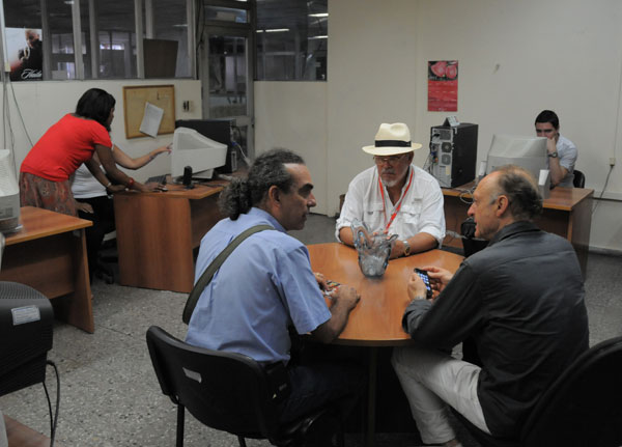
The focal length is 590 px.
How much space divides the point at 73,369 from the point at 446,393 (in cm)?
199

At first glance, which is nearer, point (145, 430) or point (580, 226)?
point (145, 430)

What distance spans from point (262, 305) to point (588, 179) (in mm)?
4095

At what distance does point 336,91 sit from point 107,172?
9.27 feet

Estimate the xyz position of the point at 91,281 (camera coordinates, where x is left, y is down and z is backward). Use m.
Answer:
(1.59, 0.42, -4.30)

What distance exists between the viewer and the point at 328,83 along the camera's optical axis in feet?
20.0

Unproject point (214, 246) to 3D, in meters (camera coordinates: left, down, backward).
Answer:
(0.29, 0.07, -1.78)

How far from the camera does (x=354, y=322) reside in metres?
1.94

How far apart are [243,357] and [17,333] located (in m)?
0.56

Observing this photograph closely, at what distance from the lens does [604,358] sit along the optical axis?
1.44 m

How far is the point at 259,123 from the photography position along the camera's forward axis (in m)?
6.62

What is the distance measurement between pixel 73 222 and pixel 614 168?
407cm

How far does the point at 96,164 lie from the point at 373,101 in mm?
2823

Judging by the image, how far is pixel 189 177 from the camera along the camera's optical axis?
13.9 ft

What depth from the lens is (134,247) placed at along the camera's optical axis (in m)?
4.20

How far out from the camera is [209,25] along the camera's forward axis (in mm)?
5871

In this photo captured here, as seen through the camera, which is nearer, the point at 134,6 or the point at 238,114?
the point at 134,6

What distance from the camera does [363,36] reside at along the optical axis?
577 centimetres

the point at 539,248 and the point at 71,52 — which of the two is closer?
the point at 539,248

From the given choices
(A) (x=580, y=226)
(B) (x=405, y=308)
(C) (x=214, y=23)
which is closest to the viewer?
(B) (x=405, y=308)

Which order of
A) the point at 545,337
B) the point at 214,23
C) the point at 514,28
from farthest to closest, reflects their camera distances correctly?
the point at 214,23, the point at 514,28, the point at 545,337

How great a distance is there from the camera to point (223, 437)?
2.46m

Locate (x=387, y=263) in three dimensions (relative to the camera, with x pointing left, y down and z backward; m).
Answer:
(-0.30, 0.16, -2.38)
